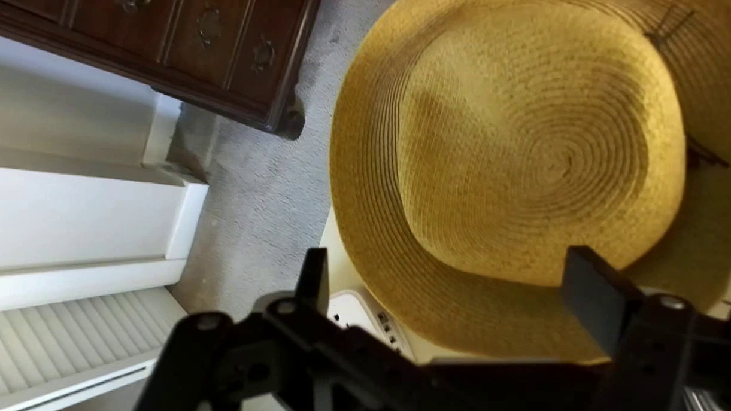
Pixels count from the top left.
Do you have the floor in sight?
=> yes
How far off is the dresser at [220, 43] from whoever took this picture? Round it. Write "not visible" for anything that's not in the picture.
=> 0.92 meters
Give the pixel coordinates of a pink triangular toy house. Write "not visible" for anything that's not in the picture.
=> not visible
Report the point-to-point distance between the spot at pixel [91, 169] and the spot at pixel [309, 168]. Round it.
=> 0.55 meters
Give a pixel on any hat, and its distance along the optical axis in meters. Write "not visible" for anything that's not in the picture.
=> [537, 138], 0.26 meters
